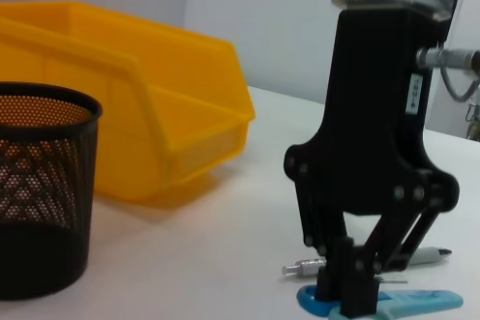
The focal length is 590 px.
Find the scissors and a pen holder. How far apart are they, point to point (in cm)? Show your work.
Scissors: at (417, 304), depth ≈ 34.7 cm
Pen holder: at (35, 188), depth ≈ 31.8 cm
Offset across the image ≈ 22.2 cm
Depth offset = 34.7 - 31.8 = 2.9 cm
Distance = √(offset across the image² + depth offset²) = √(22.2² + 2.9²) = 22.4 cm
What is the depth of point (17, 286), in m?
0.330
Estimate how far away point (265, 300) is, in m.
0.377
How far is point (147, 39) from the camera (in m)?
0.558
